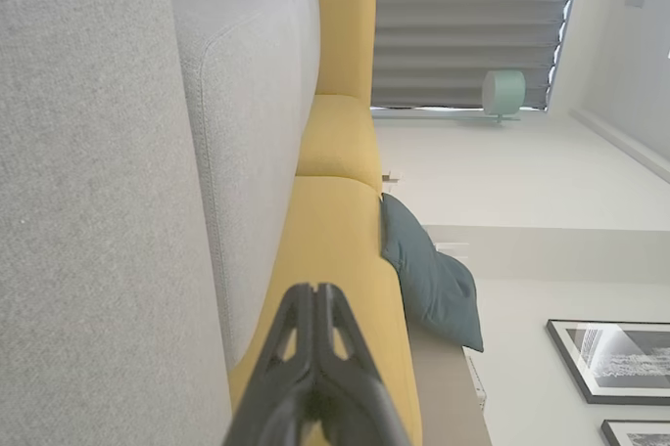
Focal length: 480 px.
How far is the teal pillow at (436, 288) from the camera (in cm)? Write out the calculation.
Real size ≈ 50.0 cm
Edges: (400, 200), (460, 346)
Size in pixels = √((460 − 400)² + (346 − 200)²) = 158 px
Distance = focal length × real size ÷ size in pixels = 480 × 50.0 ÷ 158 = 151.9 cm
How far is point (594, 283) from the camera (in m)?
2.17
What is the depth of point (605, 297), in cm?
208.2
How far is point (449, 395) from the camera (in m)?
1.26
